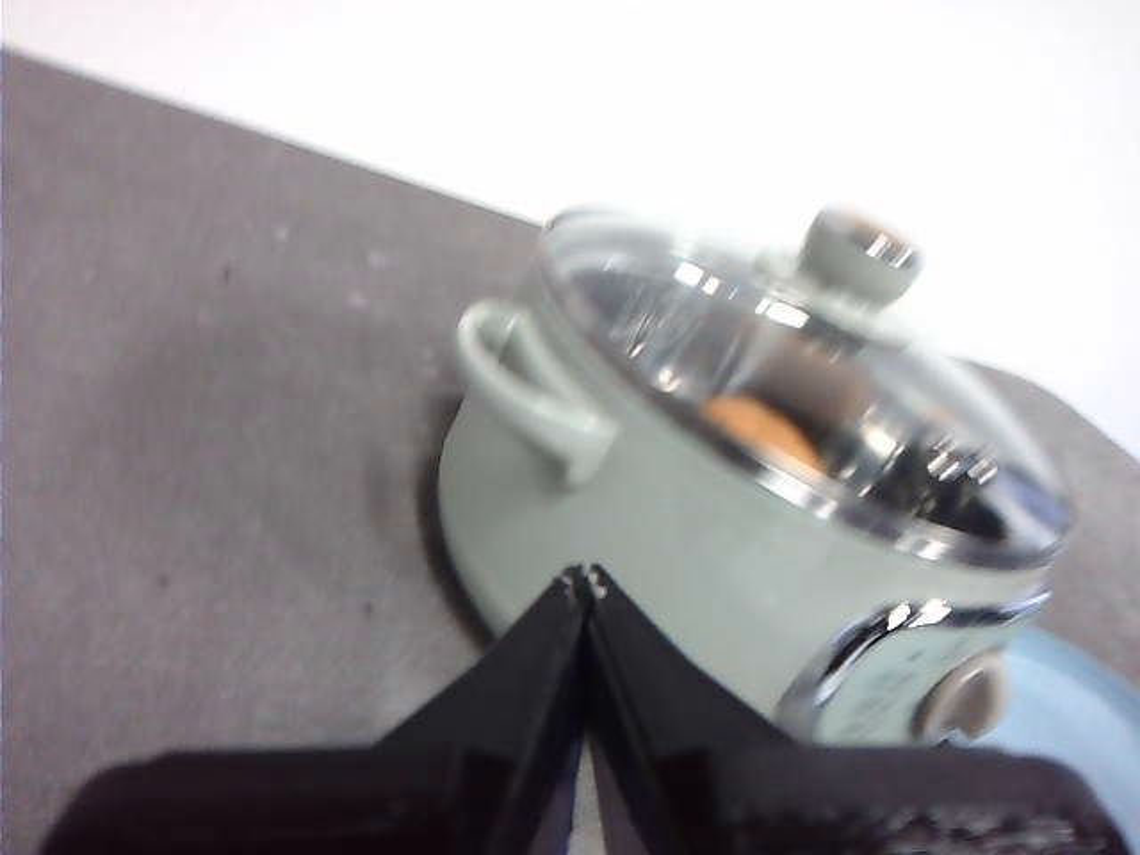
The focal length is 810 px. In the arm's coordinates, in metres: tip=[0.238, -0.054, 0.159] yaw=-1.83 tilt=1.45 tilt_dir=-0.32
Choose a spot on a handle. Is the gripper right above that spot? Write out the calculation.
Handle: pixel (540, 401)
Going straight down, the gripper lands: below the image
Error right in the image ≈ -0.002 m
Error up in the image ≈ 0.121 m
Image right, in the arm's axes = (cos(yaw), sin(yaw)) = (cos(-1.83), sin(-1.83)) = (-0.256, -0.967)
Image up, in the arm's axes = (-sin(yaw), cos(yaw)) = (0.967, -0.256)
Move = error right · image right + error up · image up = -0.002 · (-0.256, -0.967) + 0.121 · (0.967, -0.256) = (0.118, -0.029) m
Target = tip + move = (0.238, -0.054) + (0.118, -0.029) = (0.356, -0.083) m
Length of the move = √(0.118² + (-0.029)²) = 0.122 m
Lined up (within 0.02 m)? 0.122 ≥ 0.02, so no
